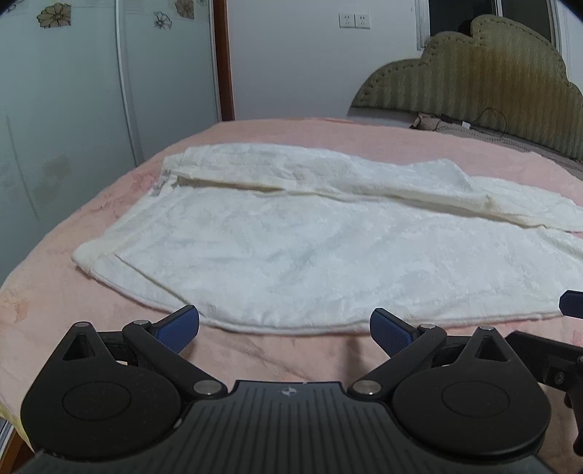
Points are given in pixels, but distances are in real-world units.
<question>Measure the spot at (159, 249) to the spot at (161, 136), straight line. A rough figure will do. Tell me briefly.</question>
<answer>Roughly 1041 mm in a straight line.</answer>
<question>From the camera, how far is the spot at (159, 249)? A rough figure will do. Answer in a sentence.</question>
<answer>That's 248 mm.</answer>
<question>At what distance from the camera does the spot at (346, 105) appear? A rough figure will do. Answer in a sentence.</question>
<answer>The depth is 1495 mm.</answer>
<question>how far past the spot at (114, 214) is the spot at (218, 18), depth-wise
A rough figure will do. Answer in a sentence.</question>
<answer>I'd say 953 mm.</answer>
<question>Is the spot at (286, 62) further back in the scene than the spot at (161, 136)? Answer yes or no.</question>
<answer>Yes</answer>
